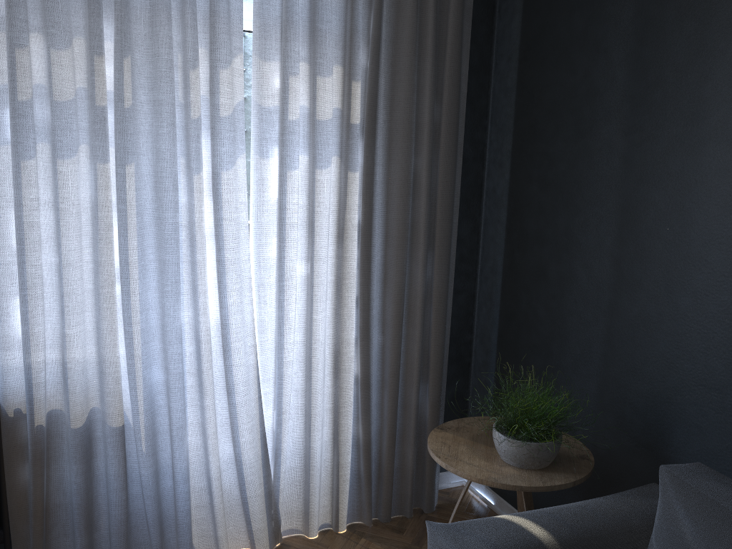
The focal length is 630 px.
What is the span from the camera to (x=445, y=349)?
115 inches

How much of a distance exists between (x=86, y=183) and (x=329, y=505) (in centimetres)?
168

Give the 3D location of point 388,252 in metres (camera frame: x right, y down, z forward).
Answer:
(0.10, -0.14, 2.71)

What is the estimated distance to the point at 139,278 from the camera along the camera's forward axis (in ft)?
7.50

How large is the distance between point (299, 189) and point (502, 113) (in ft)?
3.47

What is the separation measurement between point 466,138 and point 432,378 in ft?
3.70

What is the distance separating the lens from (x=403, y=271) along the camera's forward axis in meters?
2.71

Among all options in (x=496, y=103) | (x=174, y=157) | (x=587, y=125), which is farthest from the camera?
(x=496, y=103)

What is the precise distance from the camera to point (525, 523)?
183cm

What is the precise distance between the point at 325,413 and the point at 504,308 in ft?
3.13

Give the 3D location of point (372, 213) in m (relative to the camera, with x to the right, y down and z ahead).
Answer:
(0.02, -0.29, 2.61)

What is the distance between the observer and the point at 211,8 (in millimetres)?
2225

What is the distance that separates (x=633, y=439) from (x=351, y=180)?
1.43 meters

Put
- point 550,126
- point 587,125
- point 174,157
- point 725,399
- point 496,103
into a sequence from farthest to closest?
1. point 496,103
2. point 550,126
3. point 587,125
4. point 174,157
5. point 725,399

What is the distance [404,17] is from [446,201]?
763 millimetres

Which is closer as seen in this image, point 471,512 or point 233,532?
point 233,532

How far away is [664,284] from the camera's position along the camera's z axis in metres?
2.12

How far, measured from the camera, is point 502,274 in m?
2.95

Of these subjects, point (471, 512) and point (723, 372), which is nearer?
point (723, 372)

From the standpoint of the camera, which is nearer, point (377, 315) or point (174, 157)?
point (174, 157)

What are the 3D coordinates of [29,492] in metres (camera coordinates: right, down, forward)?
(-1.22, 0.75, 2.31)

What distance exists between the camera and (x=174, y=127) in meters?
2.24

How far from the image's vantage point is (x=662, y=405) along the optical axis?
2148 millimetres
